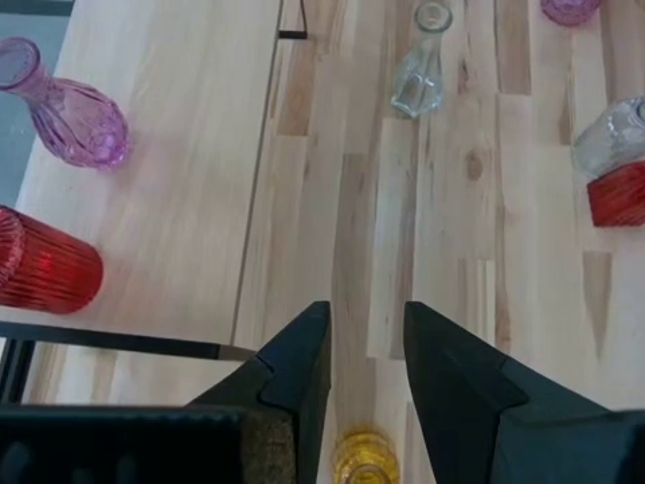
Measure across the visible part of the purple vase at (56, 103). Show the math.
True size ≈ 4.3 cm
Endpoints: (37, 130), (74, 81)
Apparent size = √((74 - 37)² + (130 - 81)²) = 61 px
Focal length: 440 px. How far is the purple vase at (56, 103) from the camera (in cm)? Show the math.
Depth = focal length × true size / apparent size = 440 × 4.3 / 61 = 31.0 cm
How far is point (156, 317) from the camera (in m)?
0.328
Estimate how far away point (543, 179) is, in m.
0.495
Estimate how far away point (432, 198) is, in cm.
49.6
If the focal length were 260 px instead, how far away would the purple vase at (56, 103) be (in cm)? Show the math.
Depth = focal length × true size / apparent size = 260 × 4.3 / 61 = 18.3 cm
